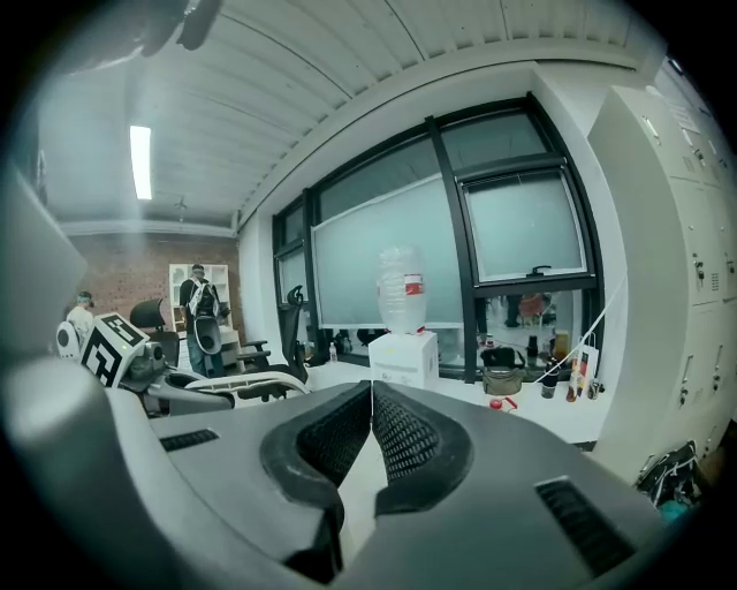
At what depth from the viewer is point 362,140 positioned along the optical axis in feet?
4.558

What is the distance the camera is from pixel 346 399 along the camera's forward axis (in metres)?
0.088

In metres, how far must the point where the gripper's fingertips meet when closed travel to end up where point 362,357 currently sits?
1.772

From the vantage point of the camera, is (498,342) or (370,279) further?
(370,279)

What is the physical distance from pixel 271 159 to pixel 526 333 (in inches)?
128.19

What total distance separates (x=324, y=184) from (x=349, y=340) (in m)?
1.972

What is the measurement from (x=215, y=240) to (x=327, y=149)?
278.4cm

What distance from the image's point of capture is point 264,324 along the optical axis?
237.6 centimetres

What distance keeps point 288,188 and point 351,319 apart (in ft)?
6.385

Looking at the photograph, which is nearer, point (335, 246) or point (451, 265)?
point (451, 265)

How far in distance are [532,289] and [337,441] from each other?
133.5 centimetres

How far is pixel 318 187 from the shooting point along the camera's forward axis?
6.694 feet

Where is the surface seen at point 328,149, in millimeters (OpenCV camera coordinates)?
(-459, -1521, 1467)

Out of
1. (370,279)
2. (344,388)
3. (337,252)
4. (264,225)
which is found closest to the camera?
(344,388)

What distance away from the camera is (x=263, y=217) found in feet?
8.087

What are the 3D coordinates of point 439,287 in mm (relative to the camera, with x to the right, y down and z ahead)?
(514, -63, 1299)

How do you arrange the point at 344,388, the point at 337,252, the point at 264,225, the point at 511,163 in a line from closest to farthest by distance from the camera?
the point at 344,388 → the point at 511,163 → the point at 337,252 → the point at 264,225

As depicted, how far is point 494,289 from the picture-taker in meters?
1.029

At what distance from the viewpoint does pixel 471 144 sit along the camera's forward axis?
104.8cm

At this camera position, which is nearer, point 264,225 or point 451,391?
point 451,391

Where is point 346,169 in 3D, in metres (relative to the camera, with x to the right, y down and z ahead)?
(-0.309, -1.444, 1.737)

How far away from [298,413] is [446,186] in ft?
4.900

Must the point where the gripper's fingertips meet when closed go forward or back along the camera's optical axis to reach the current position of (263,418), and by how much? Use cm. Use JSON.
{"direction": "back", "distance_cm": 5.3}

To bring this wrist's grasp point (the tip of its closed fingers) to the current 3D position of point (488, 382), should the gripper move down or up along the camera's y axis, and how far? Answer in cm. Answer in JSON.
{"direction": "down", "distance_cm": 49.4}

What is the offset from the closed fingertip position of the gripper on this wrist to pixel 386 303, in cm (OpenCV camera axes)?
(7.5, -1.2, 77.0)

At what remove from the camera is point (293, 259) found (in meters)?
2.362

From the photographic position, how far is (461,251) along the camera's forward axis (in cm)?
111.1
